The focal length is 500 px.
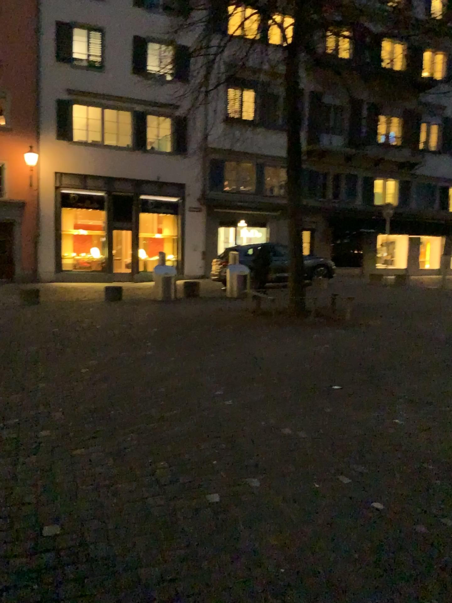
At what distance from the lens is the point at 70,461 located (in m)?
2.95

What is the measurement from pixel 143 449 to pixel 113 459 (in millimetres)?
217

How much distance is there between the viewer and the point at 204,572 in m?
2.01

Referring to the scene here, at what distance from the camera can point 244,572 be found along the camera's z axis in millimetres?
2008

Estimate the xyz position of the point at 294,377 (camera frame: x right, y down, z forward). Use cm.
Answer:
(69, 82, 498)

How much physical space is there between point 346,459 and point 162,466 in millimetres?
1128

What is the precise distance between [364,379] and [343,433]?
153cm

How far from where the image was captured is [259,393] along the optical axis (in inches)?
174

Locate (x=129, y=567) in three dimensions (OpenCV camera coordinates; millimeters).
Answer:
(-389, 1110, 2029)

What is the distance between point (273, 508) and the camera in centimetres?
249

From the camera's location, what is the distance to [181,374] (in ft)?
16.2

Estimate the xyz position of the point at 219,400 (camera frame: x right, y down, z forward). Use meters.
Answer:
(-0.05, 0.89, 4.21)

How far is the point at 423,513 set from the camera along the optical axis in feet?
8.09

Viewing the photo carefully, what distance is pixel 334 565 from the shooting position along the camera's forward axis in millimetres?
2049

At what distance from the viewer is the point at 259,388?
4574 millimetres

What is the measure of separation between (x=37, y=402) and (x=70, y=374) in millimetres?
783

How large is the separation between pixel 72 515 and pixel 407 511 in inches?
64.5
